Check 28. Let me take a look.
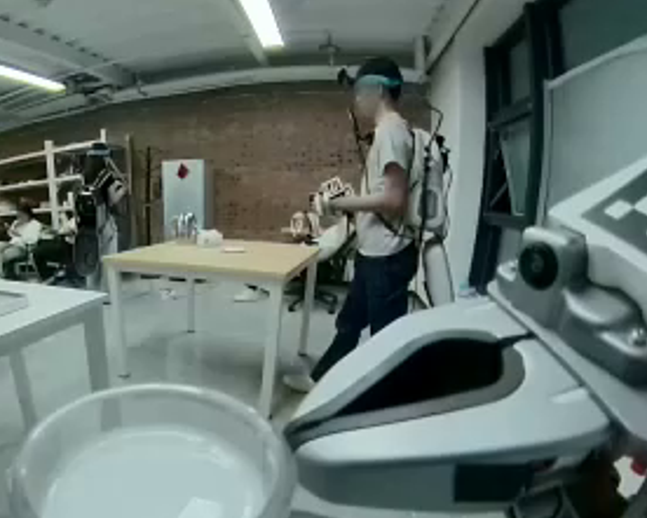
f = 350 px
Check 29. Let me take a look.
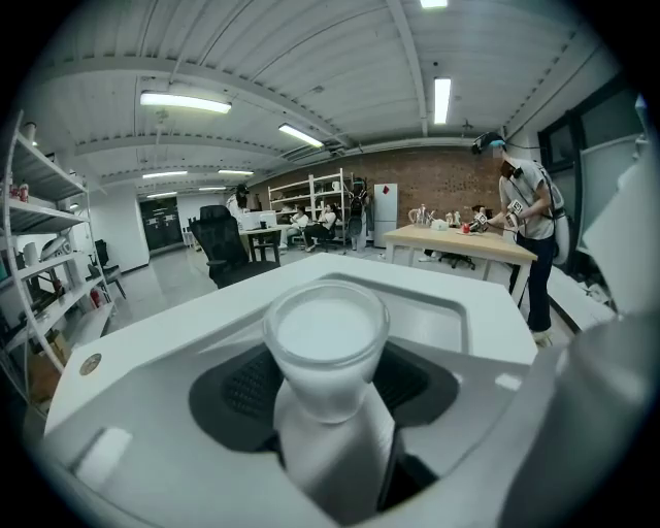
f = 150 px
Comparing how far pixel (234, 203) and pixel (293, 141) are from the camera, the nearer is pixel (234, 203).
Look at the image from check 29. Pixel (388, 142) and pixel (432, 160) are 1.07 m apart.
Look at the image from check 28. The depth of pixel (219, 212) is 4.46 m.
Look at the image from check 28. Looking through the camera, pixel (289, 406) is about 1.74 m away.
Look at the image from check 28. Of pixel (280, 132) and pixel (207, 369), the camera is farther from pixel (280, 132).
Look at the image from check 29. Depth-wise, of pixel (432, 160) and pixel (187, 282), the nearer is pixel (187, 282).
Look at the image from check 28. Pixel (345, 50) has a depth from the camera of 4.02 m.
